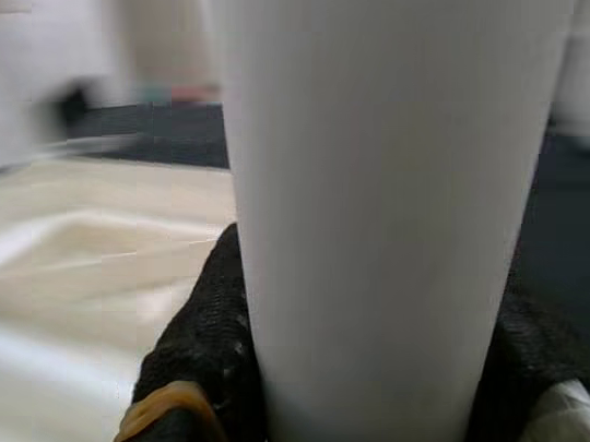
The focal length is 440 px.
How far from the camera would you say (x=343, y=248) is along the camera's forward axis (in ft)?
0.180

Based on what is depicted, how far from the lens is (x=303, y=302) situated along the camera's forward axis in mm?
53

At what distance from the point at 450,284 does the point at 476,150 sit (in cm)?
1.7

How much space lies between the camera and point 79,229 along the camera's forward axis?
0.415 m

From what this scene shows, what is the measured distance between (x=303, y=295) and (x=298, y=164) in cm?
1.6

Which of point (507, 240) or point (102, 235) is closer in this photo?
point (507, 240)

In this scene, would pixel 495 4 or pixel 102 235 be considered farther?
pixel 102 235

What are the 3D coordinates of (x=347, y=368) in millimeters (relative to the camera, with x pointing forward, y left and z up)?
(53, -6, -18)

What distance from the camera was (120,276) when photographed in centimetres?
34.4

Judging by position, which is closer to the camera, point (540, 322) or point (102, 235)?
point (540, 322)

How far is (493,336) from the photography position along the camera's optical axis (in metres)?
0.061

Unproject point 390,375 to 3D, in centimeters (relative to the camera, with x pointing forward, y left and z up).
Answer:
(5.3, -1.2, -1.9)

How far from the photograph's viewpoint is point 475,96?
0.169 feet

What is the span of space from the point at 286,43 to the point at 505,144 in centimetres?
2.9

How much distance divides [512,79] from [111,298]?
0.322 meters

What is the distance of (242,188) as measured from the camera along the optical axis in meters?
0.059

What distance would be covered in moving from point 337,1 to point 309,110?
0.012 meters

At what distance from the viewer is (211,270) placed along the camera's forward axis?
7.2 centimetres

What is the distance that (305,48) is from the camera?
0.051 metres

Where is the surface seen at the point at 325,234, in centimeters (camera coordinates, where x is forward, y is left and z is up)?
(5.5, -0.4, -0.2)
